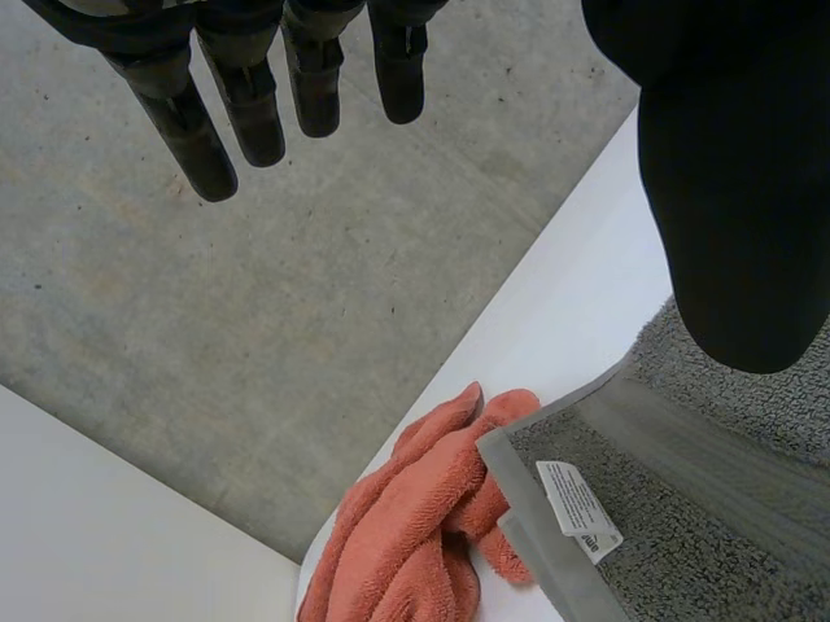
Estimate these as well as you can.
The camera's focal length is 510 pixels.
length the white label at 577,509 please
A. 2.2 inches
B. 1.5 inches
A.
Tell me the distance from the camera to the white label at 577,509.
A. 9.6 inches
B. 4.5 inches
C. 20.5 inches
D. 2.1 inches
A.
